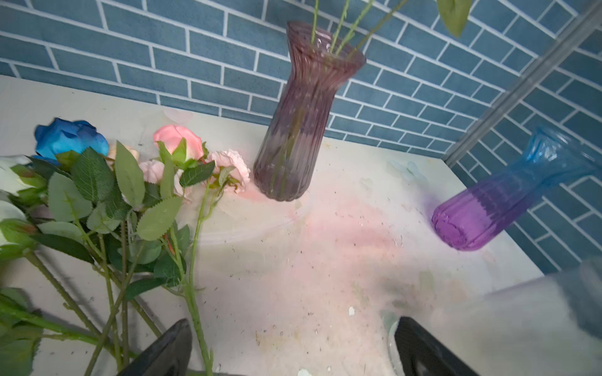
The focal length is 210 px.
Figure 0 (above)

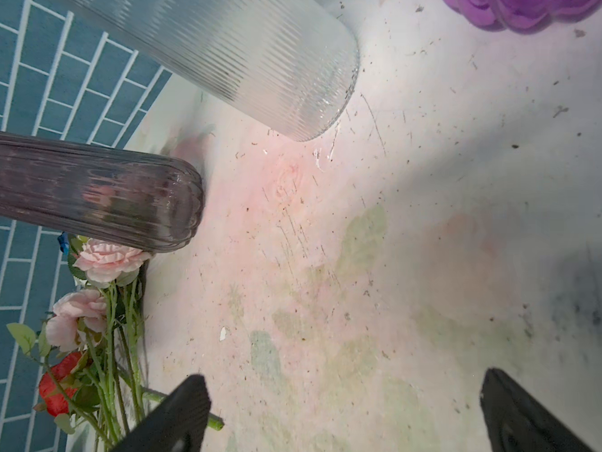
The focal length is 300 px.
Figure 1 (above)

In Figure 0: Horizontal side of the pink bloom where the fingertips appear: right
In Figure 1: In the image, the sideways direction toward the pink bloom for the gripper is left.
